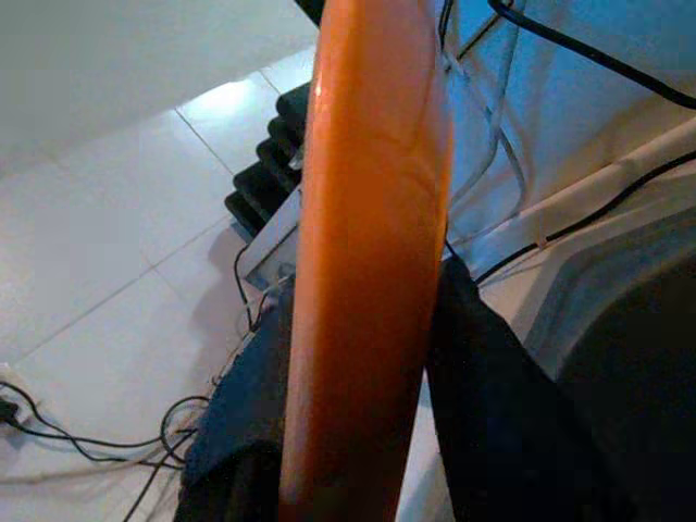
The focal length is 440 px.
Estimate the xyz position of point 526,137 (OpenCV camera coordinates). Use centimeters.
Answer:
(16.3, -10.7, 39.5)

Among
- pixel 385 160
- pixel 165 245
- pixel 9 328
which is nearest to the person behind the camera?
pixel 385 160

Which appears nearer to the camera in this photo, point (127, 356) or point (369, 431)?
point (369, 431)

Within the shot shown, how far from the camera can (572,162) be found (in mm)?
391

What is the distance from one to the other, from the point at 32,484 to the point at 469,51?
812 millimetres

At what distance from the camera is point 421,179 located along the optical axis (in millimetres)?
71

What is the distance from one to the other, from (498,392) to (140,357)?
31.91 inches

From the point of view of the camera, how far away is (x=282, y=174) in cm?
73.7

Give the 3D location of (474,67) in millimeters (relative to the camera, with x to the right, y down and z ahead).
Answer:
(107, -159, 368)

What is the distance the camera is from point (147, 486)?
0.677 meters

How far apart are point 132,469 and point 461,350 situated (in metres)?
0.788

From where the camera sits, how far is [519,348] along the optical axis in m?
0.074

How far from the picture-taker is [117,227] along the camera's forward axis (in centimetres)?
81.9

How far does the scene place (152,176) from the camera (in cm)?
87.7

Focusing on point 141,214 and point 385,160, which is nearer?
point 385,160

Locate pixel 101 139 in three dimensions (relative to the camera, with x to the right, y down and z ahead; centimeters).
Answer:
(-49.2, -22.9, 86.0)

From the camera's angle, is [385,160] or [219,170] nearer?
[385,160]

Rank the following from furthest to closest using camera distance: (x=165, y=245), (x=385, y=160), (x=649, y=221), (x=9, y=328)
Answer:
(x=165, y=245)
(x=9, y=328)
(x=649, y=221)
(x=385, y=160)

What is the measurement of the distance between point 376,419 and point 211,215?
2.912 ft

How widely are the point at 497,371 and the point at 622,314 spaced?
274 millimetres

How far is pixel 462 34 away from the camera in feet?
1.167

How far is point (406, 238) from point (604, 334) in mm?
278

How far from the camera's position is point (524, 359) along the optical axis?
0.072m
